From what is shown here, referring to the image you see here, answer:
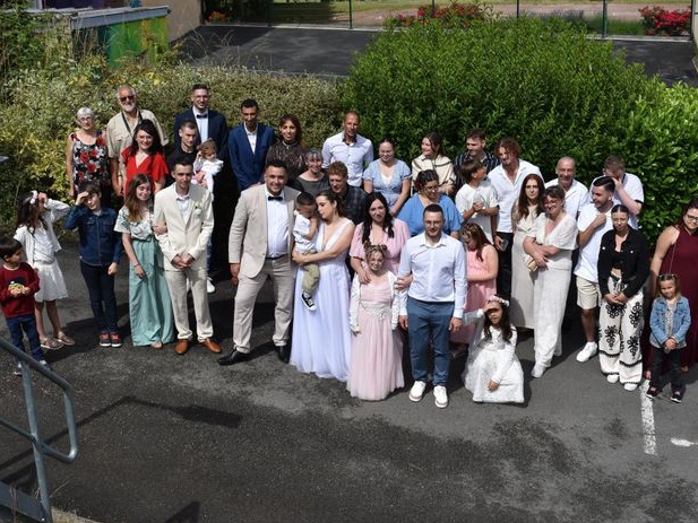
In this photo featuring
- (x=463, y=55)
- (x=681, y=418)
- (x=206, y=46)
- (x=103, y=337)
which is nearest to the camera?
(x=681, y=418)

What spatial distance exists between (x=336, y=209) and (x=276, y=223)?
22.6 inches

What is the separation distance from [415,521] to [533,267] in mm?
3087

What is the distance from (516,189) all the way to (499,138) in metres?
1.45

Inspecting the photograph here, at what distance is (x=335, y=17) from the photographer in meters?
30.6

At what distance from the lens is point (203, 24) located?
95.6ft

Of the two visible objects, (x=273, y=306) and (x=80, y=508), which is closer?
(x=80, y=508)

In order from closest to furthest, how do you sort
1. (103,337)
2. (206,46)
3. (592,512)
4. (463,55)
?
(592,512), (103,337), (463,55), (206,46)

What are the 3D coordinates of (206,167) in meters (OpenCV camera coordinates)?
(-1.53, -1.01, 10.01)

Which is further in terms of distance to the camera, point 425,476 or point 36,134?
point 36,134

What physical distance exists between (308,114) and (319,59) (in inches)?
479

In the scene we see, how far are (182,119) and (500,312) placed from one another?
4416 millimetres

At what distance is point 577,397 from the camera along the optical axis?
8.15 metres

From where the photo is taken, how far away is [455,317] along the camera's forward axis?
7877 millimetres

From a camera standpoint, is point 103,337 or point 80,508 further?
point 103,337

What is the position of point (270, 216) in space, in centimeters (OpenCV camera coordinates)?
(-72, -42, 858)

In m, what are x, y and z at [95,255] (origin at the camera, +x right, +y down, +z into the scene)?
(-2.43, -0.05, 8.92)

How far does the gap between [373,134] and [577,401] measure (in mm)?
4282

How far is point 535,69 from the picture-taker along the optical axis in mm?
10562

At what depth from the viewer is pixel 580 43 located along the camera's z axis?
38.3 feet

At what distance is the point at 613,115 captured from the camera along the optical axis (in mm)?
10291

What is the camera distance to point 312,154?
9.03 meters

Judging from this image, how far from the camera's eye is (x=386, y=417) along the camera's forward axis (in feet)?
25.7
